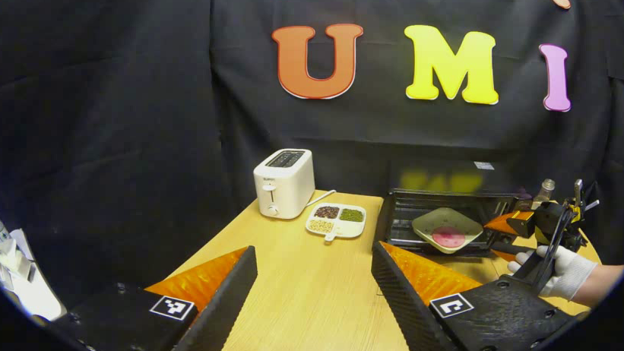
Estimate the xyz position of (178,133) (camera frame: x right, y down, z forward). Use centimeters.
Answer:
(-45.4, -15.0, 72.6)

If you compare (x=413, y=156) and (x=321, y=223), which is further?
(x=413, y=156)

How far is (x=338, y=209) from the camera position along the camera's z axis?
699 millimetres

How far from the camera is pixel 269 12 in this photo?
2.276 ft

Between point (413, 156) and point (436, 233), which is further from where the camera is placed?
point (413, 156)

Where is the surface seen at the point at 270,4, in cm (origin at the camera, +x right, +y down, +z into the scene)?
(-16.0, -71.2, 67.8)

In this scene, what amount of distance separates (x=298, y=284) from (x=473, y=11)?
1.114 metres

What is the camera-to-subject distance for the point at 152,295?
0.075m

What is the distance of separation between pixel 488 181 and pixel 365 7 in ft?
2.460

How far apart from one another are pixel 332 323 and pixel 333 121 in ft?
2.277

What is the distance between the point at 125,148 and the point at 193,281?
706 mm

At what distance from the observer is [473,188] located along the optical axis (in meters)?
0.426

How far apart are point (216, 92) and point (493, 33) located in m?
1.089

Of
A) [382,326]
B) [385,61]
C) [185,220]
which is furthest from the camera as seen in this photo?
[185,220]

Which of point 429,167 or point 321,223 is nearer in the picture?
point 429,167

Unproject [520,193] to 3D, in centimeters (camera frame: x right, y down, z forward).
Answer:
(44.4, 6.2, 38.0)

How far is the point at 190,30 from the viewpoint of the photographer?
0.619 m

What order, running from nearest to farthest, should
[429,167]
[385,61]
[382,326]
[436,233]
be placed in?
1. [382,326]
2. [436,233]
3. [429,167]
4. [385,61]

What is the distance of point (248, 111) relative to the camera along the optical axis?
84.1 centimetres

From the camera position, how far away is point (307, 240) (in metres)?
0.602

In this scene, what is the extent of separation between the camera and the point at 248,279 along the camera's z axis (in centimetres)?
13.7

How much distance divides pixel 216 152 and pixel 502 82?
111.9cm

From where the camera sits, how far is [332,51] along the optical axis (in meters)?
0.732
